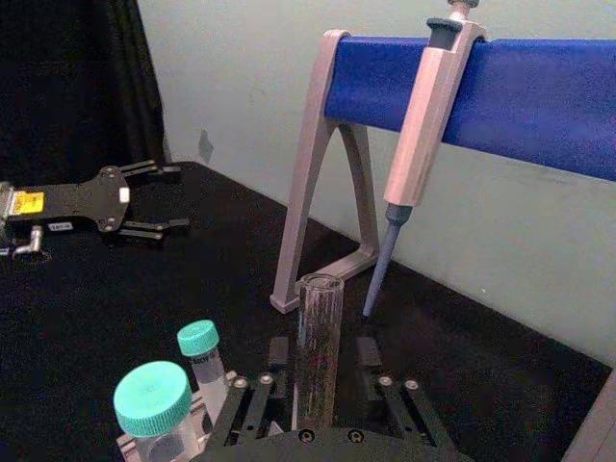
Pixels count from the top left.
How far off is the point at <613, 338> from whoever took this picture? A rough figure will do.
Answer:
34 cm
How far does the point at <495, 43> lie from the point of view of this shot? A rough figure will do.
Answer:
23 cm
For this image, determine the depth of the point at <476, 182>. A rough figure will do.
Answer:
39 cm
What distance separates the point at <126, 23> from the camera? A rough figure will do.
Answer:
81 cm
How far back from the lens is the point at <612, 152>? A rough figure will do.
Answer:
19 cm
What's the straight distance from the point at <126, 23> over to the point at <229, 281>? A rough figure will do.
Answer:
68 cm
